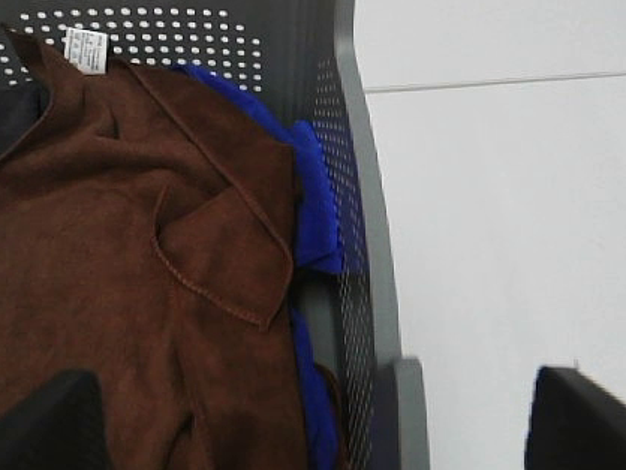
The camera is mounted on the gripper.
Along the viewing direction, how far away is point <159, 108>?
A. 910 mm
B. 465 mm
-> B
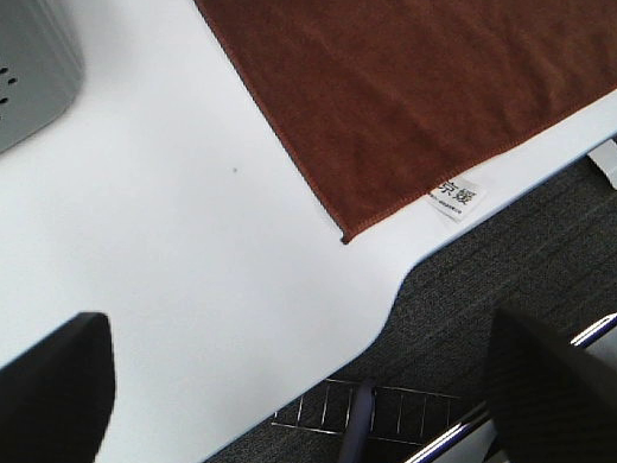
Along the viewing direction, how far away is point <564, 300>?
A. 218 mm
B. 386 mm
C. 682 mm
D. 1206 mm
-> D
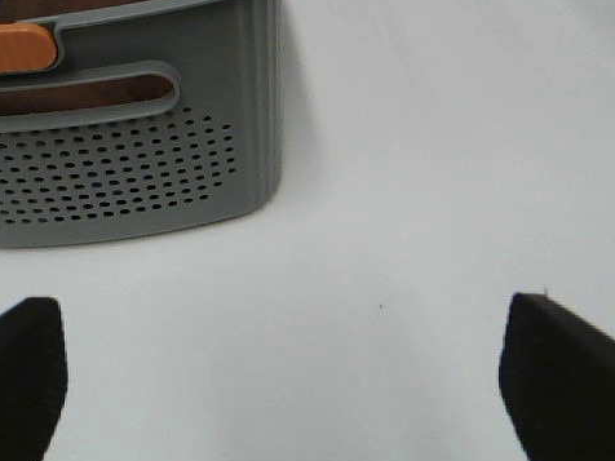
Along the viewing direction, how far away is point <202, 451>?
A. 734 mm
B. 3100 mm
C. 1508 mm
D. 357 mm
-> D
